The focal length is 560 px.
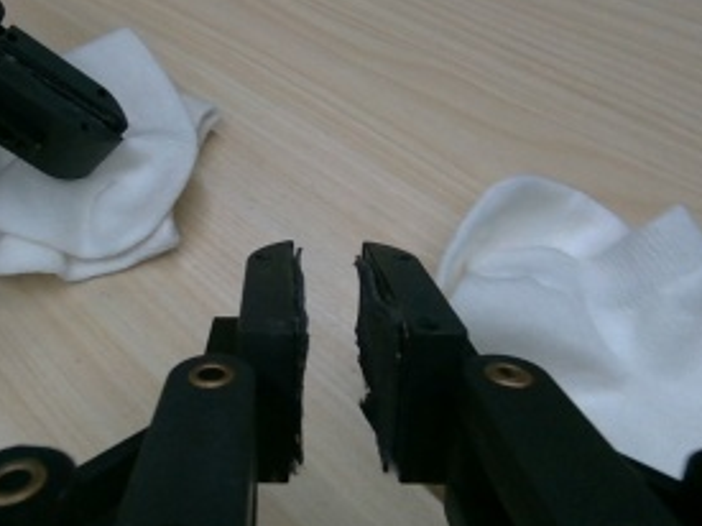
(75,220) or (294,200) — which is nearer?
(75,220)

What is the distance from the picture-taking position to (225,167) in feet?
0.62

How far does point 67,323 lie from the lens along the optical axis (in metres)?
0.15

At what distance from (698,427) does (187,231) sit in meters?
0.14

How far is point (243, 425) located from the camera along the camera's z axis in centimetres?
6.0

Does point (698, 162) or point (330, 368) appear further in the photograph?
point (698, 162)

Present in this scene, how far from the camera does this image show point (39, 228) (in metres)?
0.16

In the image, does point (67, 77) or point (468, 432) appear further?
point (67, 77)

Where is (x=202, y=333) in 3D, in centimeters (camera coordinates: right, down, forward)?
(-4.3, 2.0, 15.6)

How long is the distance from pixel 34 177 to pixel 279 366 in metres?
0.13

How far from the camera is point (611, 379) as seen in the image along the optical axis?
142mm

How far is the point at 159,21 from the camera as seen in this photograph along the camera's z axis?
233 millimetres

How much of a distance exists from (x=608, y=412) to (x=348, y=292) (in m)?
0.07

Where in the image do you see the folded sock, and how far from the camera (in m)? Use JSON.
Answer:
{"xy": [75, 195], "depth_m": 0.165}

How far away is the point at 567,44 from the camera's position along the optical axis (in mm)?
242

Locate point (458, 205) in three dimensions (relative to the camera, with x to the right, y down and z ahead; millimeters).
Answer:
(35, -19, 190)

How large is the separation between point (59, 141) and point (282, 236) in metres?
0.07

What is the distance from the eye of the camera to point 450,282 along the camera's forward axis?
0.520ft
